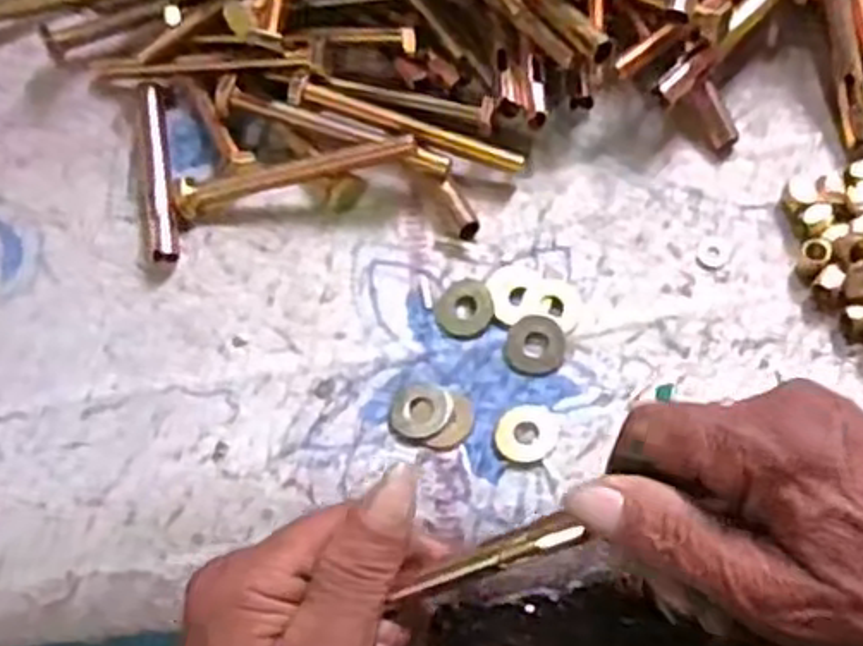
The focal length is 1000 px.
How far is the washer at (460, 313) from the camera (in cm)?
41.6
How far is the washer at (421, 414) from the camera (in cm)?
40.2
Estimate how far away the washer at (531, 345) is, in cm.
40.9
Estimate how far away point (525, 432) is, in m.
0.40
